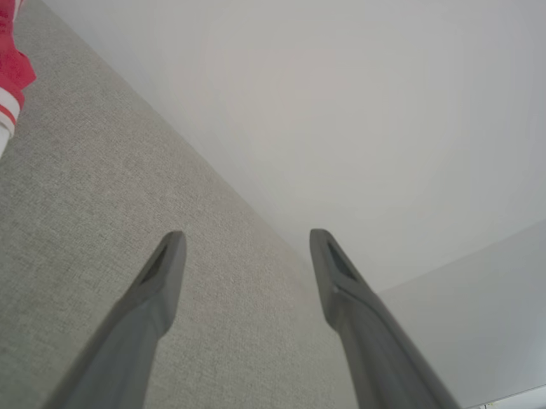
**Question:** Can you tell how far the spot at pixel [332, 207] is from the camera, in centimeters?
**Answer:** I'd say 66.2 cm.

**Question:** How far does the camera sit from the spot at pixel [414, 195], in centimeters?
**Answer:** It's about 64.9 cm away.

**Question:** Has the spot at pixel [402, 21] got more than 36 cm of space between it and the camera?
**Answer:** Yes.

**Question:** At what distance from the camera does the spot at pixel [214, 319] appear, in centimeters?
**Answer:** It's roughly 24.6 cm from the lens.

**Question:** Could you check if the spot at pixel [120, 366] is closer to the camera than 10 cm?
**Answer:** Yes.

